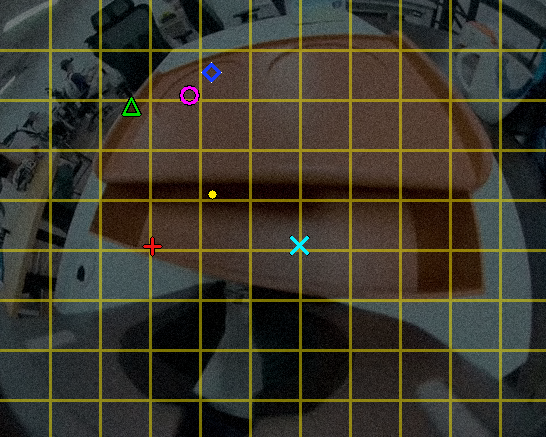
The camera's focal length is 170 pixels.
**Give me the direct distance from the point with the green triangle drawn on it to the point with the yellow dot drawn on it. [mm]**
118

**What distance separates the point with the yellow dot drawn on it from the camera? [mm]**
141

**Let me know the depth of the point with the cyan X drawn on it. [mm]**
138

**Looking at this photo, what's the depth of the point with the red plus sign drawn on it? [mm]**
137

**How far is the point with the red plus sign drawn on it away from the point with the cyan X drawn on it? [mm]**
130

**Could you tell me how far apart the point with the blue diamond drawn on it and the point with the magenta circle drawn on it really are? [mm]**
30

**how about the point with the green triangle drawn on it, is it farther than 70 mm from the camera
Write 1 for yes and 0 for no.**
1

